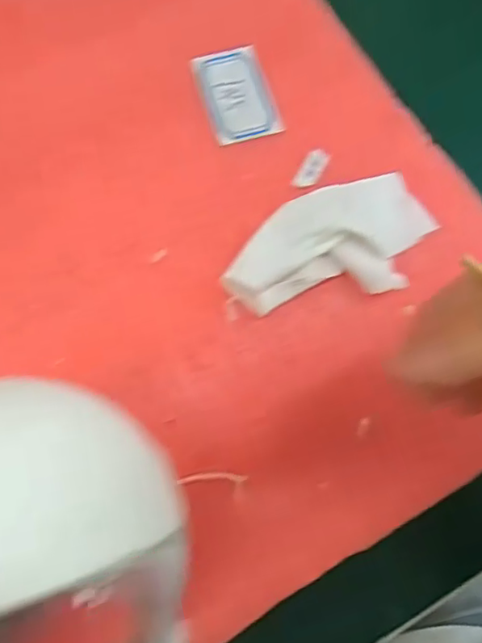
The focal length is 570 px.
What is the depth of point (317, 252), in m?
0.217
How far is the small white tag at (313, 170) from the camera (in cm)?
23.9
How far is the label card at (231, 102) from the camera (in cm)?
25.0
